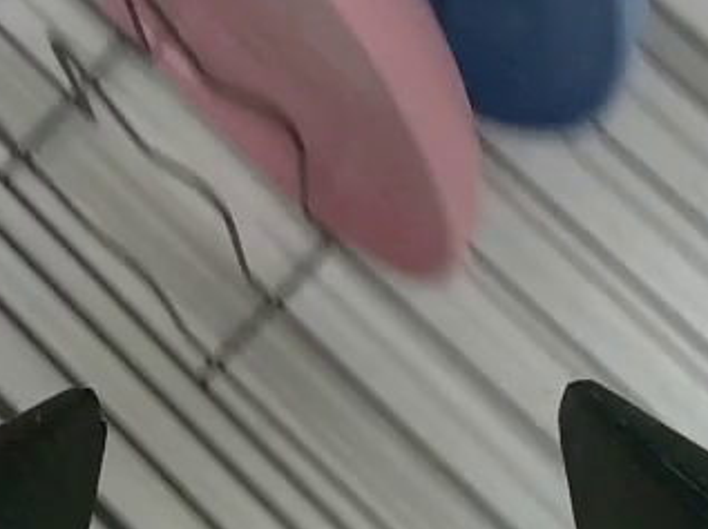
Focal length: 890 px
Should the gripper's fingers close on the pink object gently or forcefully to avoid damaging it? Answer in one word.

Gently

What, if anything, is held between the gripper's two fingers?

Nothing is held between the gripper's fingers.

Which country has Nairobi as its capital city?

Nairobi is the capital city of Kenya.

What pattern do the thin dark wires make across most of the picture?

They make roughly parallel diagonal lines, with some bending into wavy shapes.

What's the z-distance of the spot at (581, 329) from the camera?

approx. 317 millimetres

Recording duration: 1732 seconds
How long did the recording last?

1732 seconds

